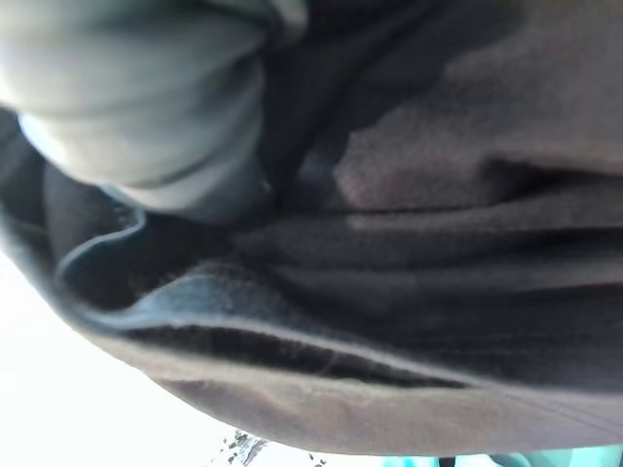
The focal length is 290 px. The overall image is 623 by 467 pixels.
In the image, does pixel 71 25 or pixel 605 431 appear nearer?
pixel 71 25

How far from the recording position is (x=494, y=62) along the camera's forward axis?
0.054 m

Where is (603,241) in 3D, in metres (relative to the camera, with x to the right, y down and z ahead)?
(0.056, 0.000, 0.054)

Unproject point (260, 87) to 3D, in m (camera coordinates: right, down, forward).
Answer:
(-0.009, -0.033, 0.061)

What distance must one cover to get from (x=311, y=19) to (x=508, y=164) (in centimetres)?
5.1

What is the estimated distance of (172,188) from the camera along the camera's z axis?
6.2 cm

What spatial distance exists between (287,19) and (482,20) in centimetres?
4.2

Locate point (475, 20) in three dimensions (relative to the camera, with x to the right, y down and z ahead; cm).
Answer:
(3.1, -4.0, 5.3)

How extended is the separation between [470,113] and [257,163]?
0.143ft

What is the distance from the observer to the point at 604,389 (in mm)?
50

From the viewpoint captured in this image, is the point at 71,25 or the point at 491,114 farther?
the point at 491,114

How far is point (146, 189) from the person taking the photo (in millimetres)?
61

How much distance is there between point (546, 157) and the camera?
2.14 inches

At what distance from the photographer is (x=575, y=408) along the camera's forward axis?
0.053 metres

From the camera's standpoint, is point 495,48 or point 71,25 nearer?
point 71,25

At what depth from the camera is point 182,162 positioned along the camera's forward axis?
0.196 feet

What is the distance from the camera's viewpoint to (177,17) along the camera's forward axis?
36mm

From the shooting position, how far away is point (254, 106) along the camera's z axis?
6.0cm

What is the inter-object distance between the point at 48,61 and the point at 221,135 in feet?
0.102

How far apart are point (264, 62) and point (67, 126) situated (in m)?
0.037
